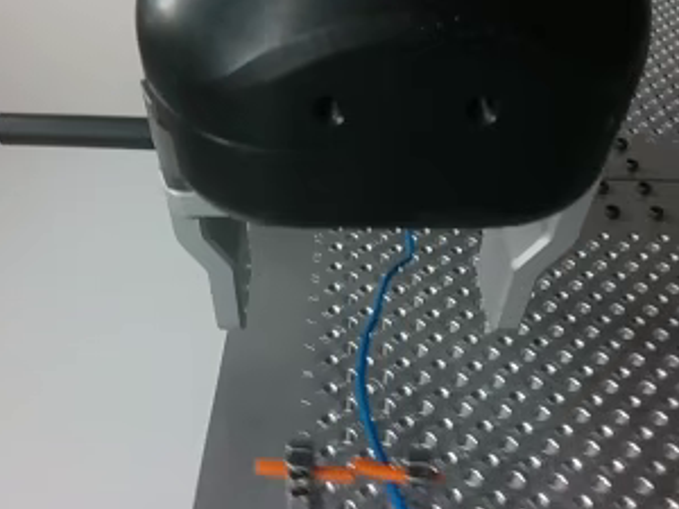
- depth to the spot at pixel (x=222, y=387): 369mm.
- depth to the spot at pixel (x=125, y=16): 1689mm.
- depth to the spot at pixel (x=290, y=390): 368mm.
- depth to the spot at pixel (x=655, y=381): 379mm.
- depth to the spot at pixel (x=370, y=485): 324mm.
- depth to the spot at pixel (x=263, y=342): 394mm.
